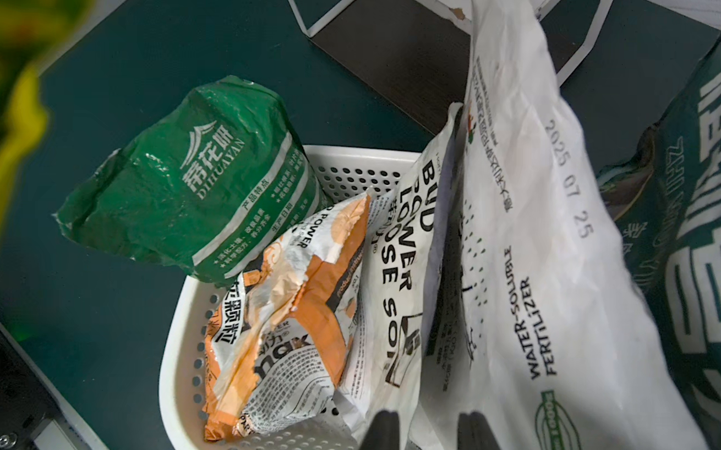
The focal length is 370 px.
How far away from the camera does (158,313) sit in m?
0.41

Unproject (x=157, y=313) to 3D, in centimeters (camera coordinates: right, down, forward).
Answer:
(-20.1, 8.4, 41.4)

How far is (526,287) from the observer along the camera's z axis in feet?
0.36

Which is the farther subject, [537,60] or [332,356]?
[332,356]

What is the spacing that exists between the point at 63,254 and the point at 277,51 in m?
0.33

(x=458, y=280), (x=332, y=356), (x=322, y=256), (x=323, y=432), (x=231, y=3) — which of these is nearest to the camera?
(x=458, y=280)

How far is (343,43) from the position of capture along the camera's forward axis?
1.632 ft

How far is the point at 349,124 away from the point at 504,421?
38.0 centimetres

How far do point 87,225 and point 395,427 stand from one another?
203mm

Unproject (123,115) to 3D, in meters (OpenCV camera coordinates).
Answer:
(-0.294, -0.130, 0.525)

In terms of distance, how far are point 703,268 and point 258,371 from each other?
218 mm

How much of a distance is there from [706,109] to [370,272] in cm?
19.4

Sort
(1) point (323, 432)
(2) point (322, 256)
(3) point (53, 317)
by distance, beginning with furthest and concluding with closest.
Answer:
(3) point (53, 317) → (1) point (323, 432) → (2) point (322, 256)

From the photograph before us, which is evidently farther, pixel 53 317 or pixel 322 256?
pixel 53 317

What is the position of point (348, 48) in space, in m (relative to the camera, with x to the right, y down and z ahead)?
(-0.011, -0.215, 0.492)

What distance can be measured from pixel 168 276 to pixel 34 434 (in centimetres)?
16.3

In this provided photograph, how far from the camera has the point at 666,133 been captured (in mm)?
151

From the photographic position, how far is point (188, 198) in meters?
0.24

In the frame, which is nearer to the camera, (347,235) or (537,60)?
(537,60)

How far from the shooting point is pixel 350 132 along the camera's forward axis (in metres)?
0.45

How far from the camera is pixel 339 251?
227mm

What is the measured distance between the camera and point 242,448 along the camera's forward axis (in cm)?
28.5

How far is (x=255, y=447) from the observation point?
0.29 meters
